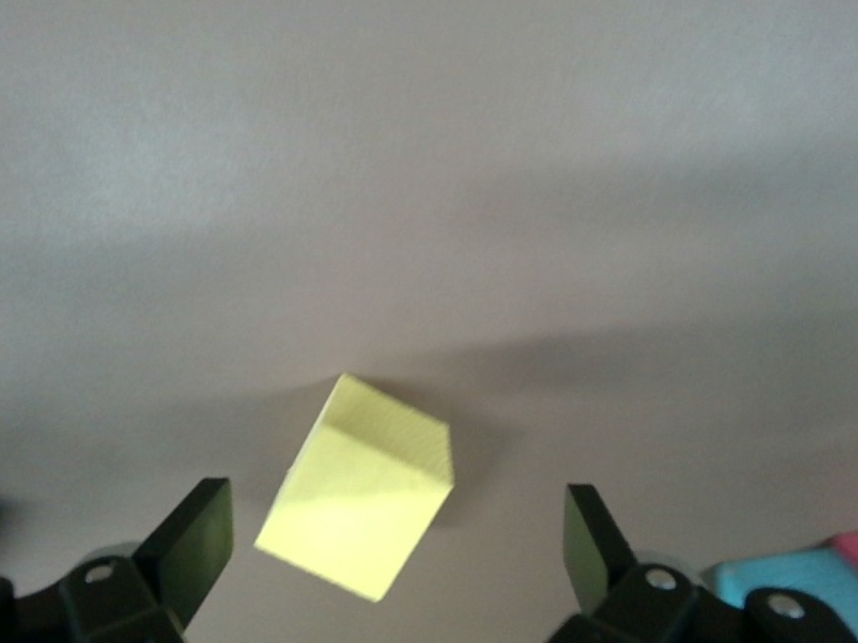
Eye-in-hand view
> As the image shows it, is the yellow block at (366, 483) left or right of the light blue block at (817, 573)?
left
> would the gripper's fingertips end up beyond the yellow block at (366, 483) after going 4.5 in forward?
yes
